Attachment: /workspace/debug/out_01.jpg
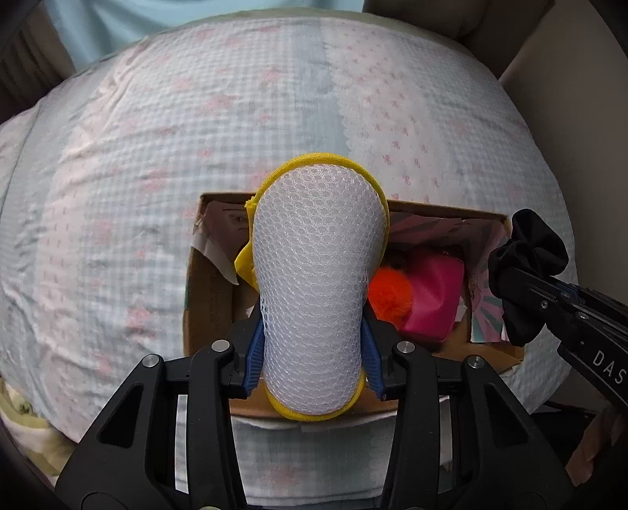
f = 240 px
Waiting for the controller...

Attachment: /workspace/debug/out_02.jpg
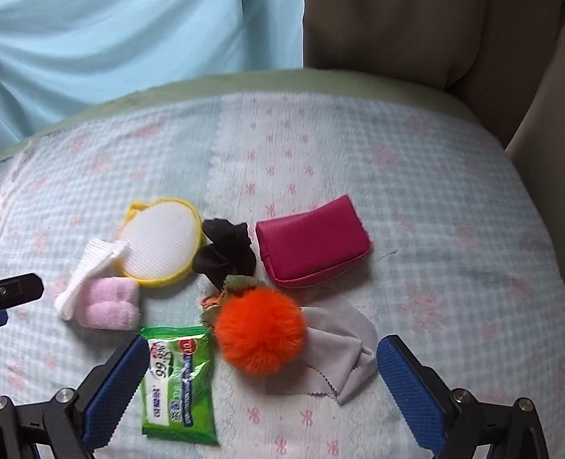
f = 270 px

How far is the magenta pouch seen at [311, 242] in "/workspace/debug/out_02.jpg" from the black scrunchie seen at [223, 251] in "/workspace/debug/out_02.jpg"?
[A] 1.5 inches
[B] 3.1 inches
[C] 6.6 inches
B
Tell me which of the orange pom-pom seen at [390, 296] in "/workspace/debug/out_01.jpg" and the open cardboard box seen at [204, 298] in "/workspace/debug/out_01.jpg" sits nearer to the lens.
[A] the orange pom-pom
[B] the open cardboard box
B
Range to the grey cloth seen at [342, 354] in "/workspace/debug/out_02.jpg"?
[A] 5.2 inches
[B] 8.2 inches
B
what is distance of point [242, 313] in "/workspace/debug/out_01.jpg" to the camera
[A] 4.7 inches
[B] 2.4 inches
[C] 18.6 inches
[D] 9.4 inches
D
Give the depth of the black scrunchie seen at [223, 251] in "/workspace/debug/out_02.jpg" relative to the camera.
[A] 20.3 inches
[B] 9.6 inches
B
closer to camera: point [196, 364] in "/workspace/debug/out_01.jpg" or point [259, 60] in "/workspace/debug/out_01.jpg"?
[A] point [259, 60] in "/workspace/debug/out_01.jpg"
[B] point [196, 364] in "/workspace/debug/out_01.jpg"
B
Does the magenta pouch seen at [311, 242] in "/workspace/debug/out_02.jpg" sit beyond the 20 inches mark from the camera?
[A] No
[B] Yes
A
